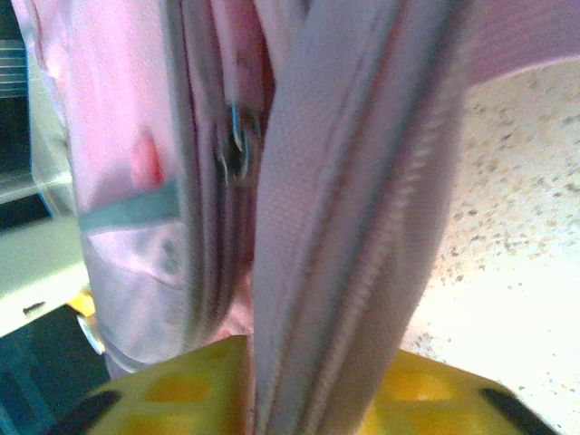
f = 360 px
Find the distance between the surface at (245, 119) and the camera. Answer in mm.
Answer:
115
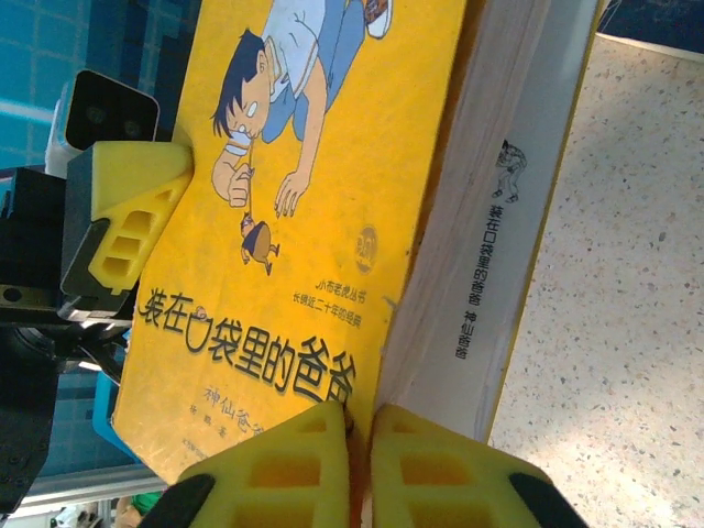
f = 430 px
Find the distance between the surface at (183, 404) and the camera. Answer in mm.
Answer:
148
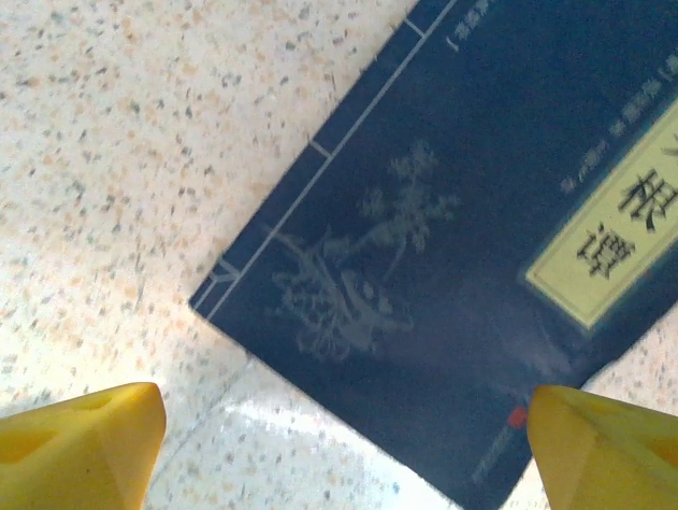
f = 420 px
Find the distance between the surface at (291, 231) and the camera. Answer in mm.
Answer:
138
